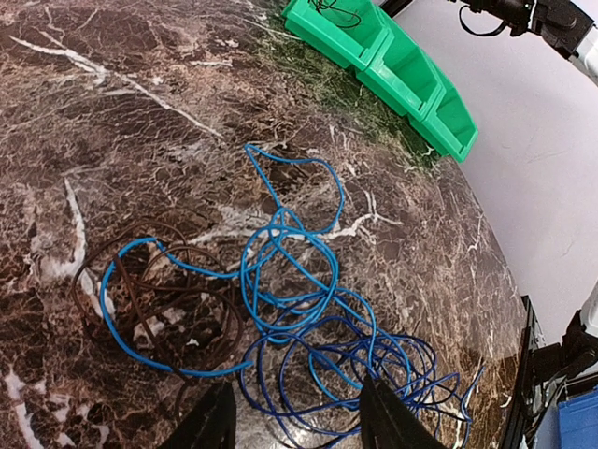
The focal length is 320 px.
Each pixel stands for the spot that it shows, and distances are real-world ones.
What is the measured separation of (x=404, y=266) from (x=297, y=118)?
16.3 centimetres

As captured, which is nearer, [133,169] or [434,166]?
[133,169]

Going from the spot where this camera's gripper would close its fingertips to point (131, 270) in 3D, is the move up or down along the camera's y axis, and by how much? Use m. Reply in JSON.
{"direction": "up", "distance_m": 0.033}

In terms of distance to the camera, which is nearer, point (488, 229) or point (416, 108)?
point (416, 108)

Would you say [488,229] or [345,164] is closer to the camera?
[345,164]

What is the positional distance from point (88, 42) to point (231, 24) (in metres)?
0.159

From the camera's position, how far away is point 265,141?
0.231 meters

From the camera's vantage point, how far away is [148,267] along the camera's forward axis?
139mm

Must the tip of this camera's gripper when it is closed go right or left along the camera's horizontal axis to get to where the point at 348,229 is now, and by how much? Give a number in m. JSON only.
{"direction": "right", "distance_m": 0.043}

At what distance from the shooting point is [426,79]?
16.83 inches

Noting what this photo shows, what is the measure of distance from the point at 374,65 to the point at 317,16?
0.316 feet

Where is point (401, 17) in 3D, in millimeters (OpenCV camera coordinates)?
(257, -487, 611)

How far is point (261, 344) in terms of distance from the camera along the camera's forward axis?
0.526ft

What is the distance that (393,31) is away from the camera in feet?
1.503

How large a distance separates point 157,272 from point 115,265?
0.021 meters

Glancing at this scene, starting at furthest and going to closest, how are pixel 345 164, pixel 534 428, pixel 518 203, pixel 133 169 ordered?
pixel 518 203, pixel 534 428, pixel 345 164, pixel 133 169

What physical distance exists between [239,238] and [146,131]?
0.085 metres

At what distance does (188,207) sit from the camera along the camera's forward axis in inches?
6.64

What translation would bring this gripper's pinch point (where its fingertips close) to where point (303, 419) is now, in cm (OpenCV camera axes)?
(0.4, 5.2, 6.2)

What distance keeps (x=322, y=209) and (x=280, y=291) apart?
8.1 centimetres

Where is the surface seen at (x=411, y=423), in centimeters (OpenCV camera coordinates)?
(2.9, 4.8, 6.4)

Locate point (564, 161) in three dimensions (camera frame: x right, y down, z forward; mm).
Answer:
(550, -129, 471)

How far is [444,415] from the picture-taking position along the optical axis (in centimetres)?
22.9

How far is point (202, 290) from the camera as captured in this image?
0.503ft

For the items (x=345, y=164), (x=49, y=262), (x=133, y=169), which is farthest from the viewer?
(x=345, y=164)

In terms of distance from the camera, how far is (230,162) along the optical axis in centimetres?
20.1

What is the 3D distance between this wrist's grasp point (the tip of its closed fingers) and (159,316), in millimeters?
77
